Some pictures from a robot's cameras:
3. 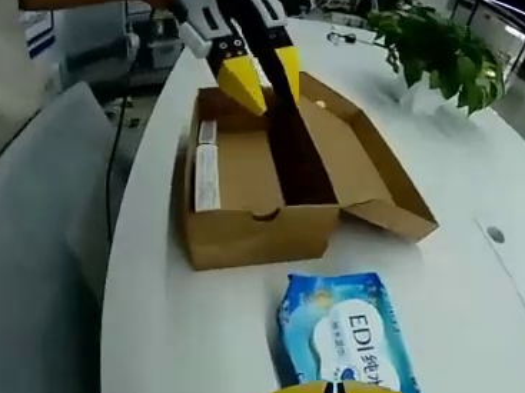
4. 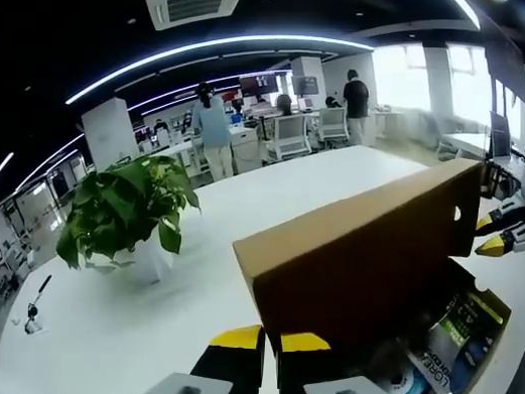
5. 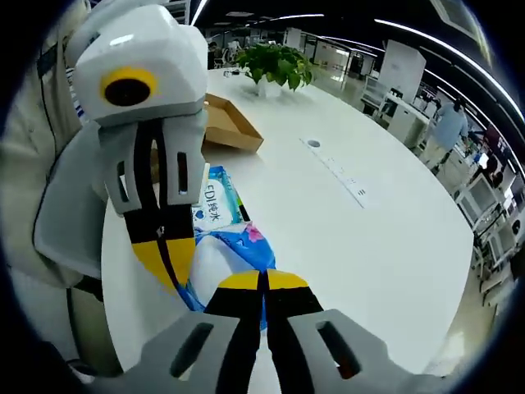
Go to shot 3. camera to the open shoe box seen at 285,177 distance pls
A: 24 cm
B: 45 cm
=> B
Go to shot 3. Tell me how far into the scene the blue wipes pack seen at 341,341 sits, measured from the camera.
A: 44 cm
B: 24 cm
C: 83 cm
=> B
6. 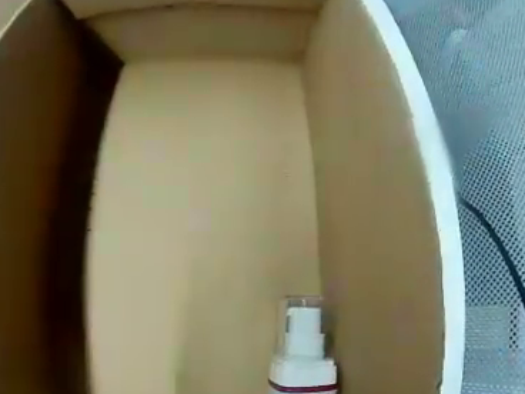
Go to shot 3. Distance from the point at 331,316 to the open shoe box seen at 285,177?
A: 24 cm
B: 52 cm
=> A
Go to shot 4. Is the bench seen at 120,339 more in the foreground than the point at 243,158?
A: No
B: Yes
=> B
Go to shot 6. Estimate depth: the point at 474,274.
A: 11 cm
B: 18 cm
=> B
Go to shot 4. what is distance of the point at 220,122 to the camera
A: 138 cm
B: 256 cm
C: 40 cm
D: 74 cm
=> B
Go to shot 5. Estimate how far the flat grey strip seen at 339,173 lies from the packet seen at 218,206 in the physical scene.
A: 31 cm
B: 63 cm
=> A
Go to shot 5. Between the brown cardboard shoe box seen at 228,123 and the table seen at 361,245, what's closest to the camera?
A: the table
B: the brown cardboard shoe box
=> A
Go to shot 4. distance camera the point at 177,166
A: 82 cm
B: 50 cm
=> B
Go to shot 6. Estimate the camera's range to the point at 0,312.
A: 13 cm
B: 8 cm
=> B
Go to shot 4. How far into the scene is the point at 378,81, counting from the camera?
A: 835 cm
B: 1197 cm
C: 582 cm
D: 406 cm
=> D
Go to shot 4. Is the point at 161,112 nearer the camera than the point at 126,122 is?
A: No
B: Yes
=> A
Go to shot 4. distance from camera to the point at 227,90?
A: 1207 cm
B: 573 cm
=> B
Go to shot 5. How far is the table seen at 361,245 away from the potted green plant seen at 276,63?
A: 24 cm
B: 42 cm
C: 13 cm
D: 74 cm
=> D
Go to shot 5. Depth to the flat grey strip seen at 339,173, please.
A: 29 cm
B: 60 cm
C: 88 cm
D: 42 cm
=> D
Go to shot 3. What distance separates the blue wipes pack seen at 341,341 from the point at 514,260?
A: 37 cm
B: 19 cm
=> A
